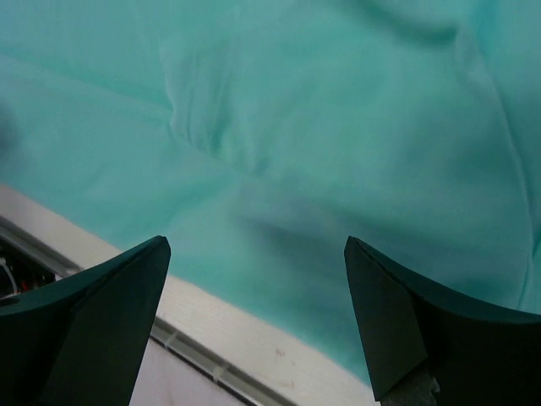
Taking depth into account, what's the distance between point x=340, y=321 and point x=9, y=248? (Unit: mm) Roughly is fine.
=> Approx. 484 mm
What's the depth to point x=9, y=248? (Unit: mm) Roughly is fine.
=> Approx. 460 mm
Estimate the real-world distance between point x=318, y=306 and point x=428, y=132. (Unit: mm) Roughly is fine.
=> Approx. 122 mm
Depth reading at point x=247, y=233? (Unit: mm) Roughly is fine.
=> Approx. 219 mm
is point x=376, y=175 nearer to camera compared to point x=415, y=352
=> No
which is nearer, point x=318, y=306 or point x=428, y=132
=> Point x=428, y=132
